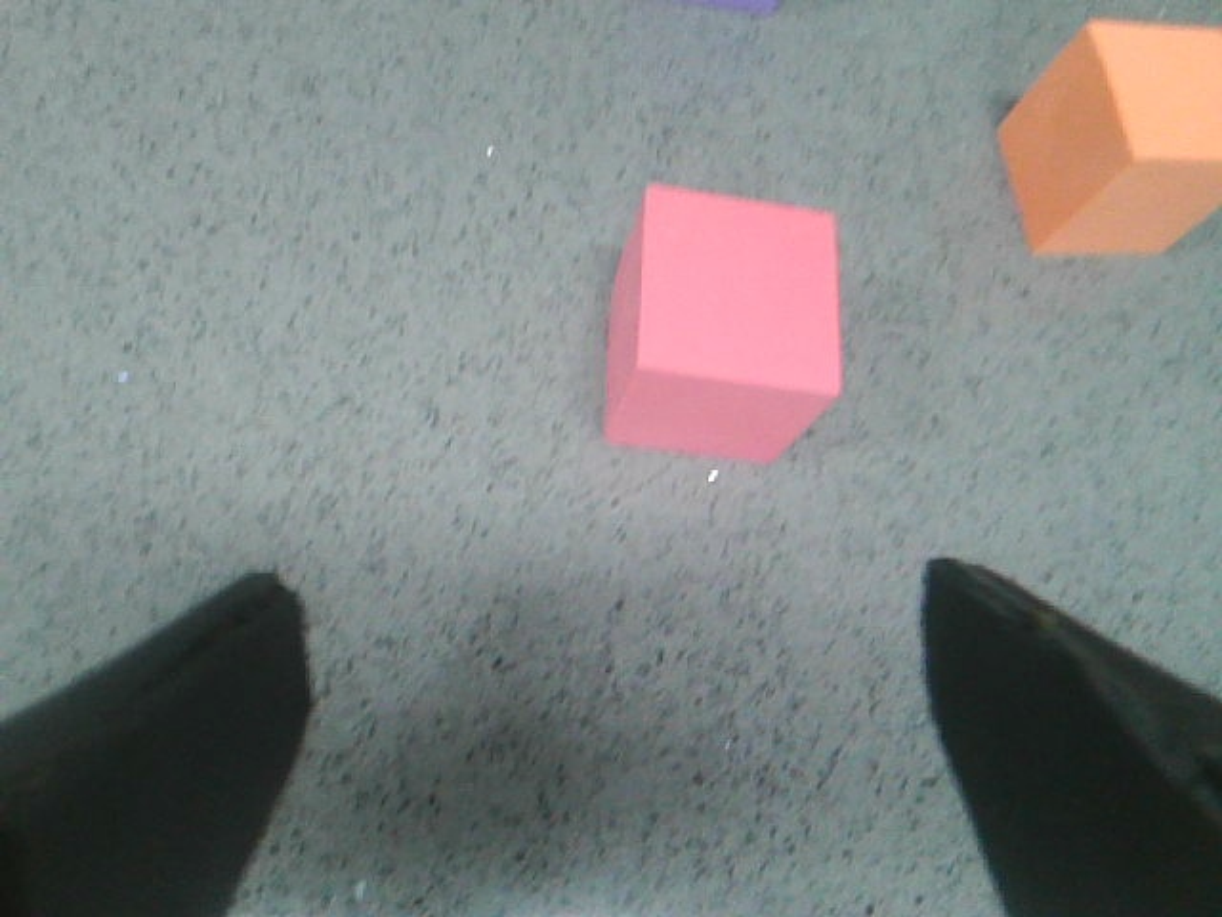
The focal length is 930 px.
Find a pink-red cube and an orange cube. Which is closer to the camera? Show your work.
Pink-red cube: at (722, 342), depth ≈ 26.4 cm
Orange cube: at (1114, 138), depth ≈ 33.1 cm
Compare the depths: 26.4 < 33.1
Answer: pink-red cube
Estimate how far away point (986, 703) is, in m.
0.094
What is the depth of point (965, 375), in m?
0.348
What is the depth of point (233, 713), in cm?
8.7
